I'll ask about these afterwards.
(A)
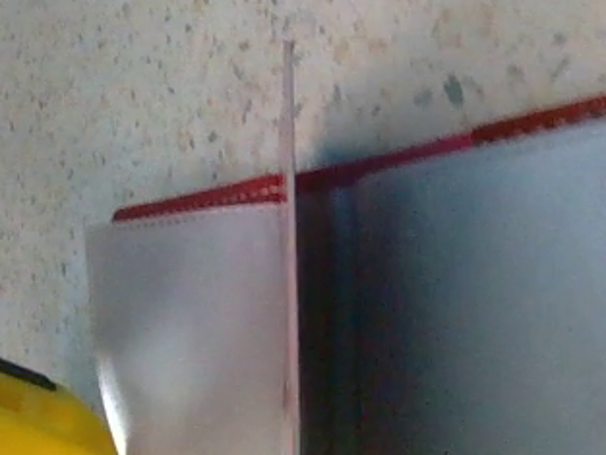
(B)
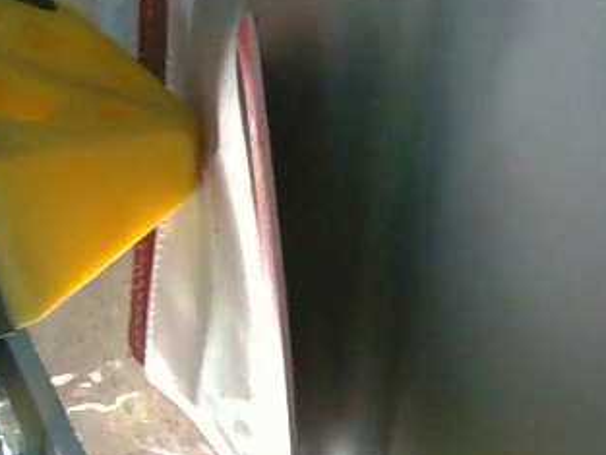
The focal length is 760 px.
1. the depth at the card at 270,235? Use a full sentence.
The card at 270,235 is at a depth of 100 millimeters.
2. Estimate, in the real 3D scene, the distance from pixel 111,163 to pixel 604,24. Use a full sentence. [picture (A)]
The vector from pixel 111,163 to pixel 604,24 has a length of 145 millimeters.
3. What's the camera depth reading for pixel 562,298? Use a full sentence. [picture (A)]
Pixel 562,298 sits 94 millimeters from the camera.
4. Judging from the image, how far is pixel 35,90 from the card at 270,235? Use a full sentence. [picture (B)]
The Euclidean distance from pixel 35,90 to the card at 270,235 measures 44 millimeters.
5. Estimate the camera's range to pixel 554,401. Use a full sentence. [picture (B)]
The distance between the lens and pixel 554,401 is 83 millimeters.
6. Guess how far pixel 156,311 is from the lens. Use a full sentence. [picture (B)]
The picture puts pixel 156,311 at a depth of 166 millimeters.
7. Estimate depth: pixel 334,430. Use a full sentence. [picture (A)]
The camera depth at pixel 334,430 is 124 millimeters.
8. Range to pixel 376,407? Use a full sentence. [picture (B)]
The estimated depth of pixel 376,407 from the camera is 112 millimeters.
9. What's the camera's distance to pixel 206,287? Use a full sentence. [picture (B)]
By my estimate, pixel 206,287 is 138 millimeters from the camera.
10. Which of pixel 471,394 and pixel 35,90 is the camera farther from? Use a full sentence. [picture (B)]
Seen from the camera, of pixel 471,394 and pixel 35,90 the further one is pixel 35,90.
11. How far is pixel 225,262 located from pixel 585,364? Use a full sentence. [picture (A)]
Going straight from pixel 225,262 to pixel 585,364 covers 68 millimeters.
